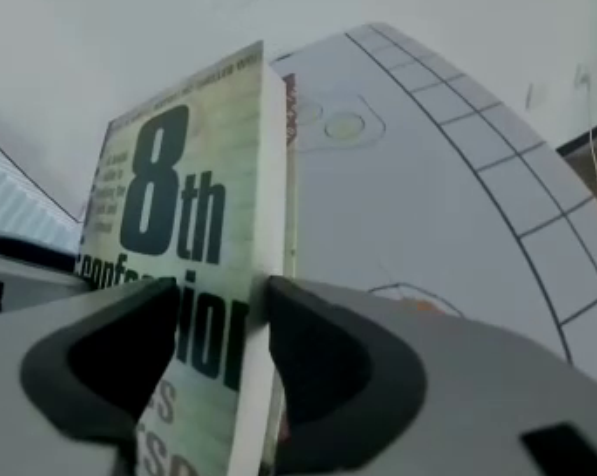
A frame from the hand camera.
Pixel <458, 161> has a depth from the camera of 0.234 m.
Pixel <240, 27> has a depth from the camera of 0.379 m.
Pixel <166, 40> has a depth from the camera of 0.368 m.
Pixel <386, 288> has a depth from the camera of 0.204 m.
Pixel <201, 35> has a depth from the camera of 0.377 m.
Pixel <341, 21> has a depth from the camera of 0.407 m.
